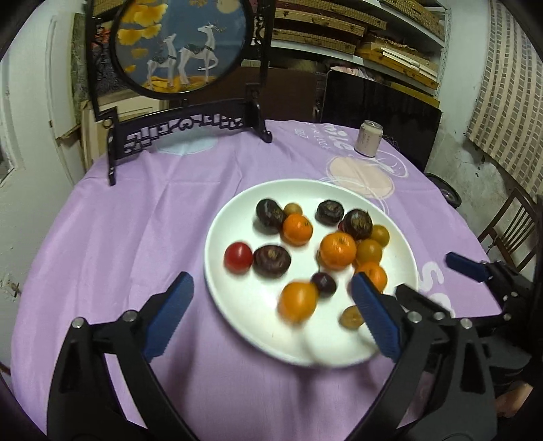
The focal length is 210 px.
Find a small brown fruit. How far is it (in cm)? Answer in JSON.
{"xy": [351, 316], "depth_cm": 17.6}
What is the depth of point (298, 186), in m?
0.311
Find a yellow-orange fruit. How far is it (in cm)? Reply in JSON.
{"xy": [298, 301], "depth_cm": 17.2}
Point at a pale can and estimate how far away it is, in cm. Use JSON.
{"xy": [368, 138], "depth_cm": 47.6}
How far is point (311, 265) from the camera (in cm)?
23.8
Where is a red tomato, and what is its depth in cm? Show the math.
Position in the image: (238, 257)
Opposite edges: (238, 241), (238, 274)
Apparent span = 274 - 241 = 33 px
Actual span ≈ 3.4 cm
Distance = focal length * actual span / apparent span = 210 * 3.4 / 33 = 21.6 cm
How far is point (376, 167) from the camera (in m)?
0.459
